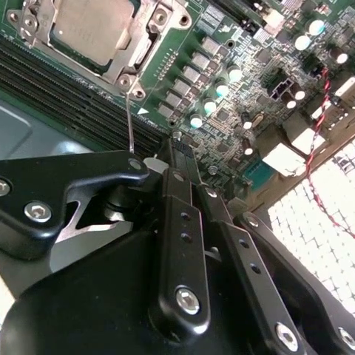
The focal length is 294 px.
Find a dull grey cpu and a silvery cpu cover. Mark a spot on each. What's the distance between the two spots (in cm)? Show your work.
Dull grey cpu: pixel (93, 25), depth ~ 17.7 cm
Silvery cpu cover: pixel (146, 46), depth ~ 18.2 cm
Difference in the image plane ~ 3.4 cm
Depth difference = 18.2 - 17.7 = 0.5 cm
Straight-line distance = sqrt(difference in the image plane**2 + depth difference**2) = sqrt(3.4**2 + 0.5**2) = 3.4 cm
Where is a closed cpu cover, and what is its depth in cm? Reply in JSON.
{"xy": [124, 66], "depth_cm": 18.9}
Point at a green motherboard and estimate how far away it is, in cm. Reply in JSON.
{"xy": [240, 37], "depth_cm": 17.8}
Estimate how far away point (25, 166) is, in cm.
8.6
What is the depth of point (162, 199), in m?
0.102
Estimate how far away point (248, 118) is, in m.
0.201
